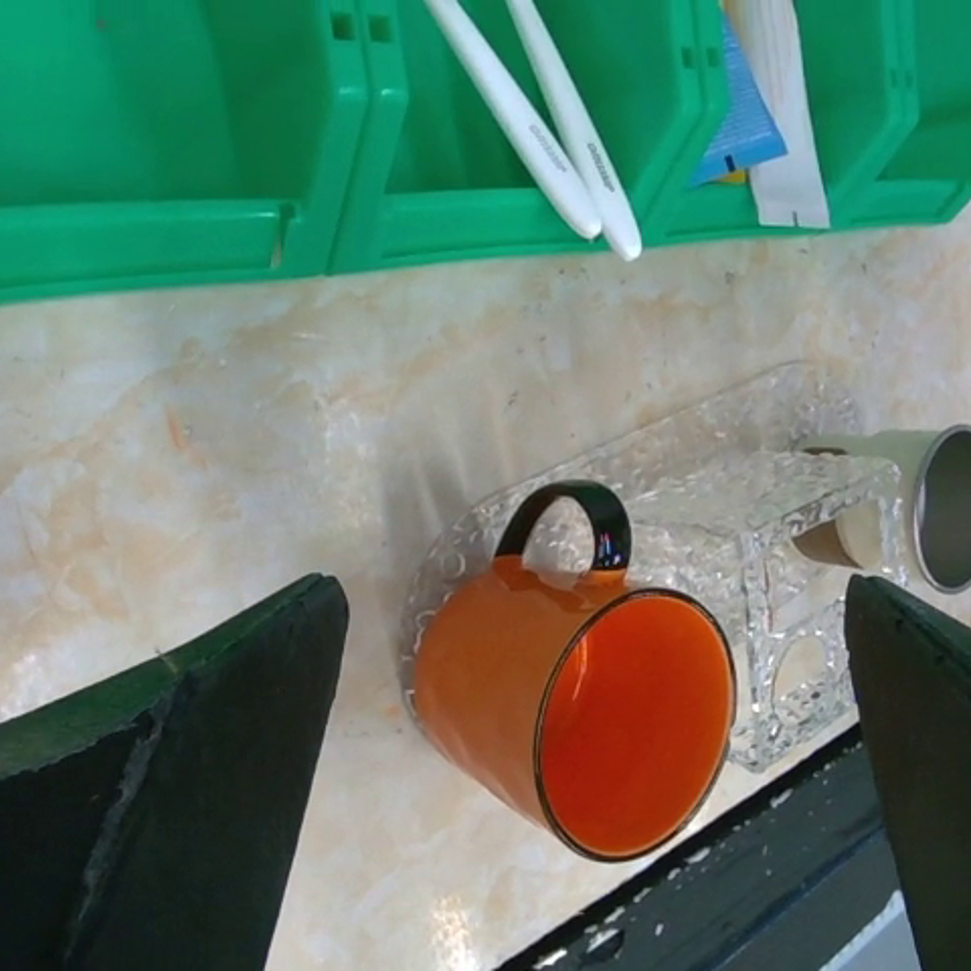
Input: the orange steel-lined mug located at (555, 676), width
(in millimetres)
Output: Measured across, the orange steel-lined mug located at (555, 676) comes to 110 mm.
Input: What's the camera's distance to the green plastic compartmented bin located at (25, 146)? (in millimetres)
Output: The z-distance from the camera to the green plastic compartmented bin located at (25, 146) is 240 mm.
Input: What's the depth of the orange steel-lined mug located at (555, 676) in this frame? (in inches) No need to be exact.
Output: The distance from the camera to the orange steel-lined mug located at (555, 676) is 10 in.
